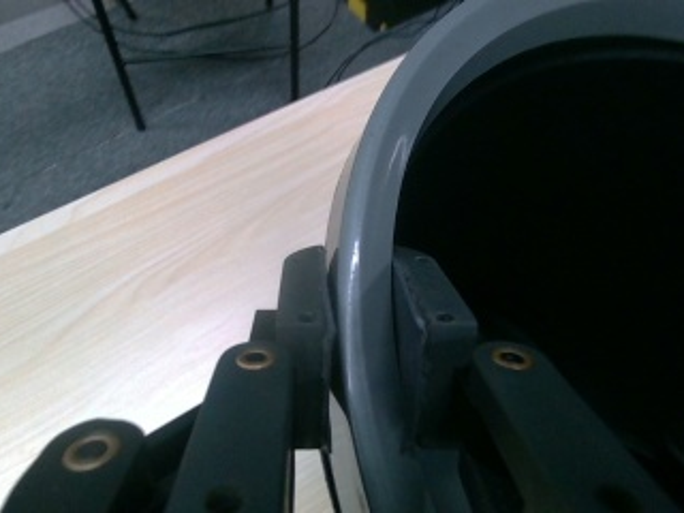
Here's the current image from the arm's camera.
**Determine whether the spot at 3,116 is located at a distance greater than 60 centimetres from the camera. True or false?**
true

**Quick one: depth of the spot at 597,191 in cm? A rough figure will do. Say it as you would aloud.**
twenty centimetres

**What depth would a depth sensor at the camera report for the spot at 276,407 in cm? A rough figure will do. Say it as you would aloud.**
six centimetres

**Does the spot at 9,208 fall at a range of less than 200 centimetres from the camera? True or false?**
true

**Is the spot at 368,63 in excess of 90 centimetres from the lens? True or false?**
true

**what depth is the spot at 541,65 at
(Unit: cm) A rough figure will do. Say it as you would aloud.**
seventeen centimetres

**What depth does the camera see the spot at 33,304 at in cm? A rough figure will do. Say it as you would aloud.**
thirty-six centimetres

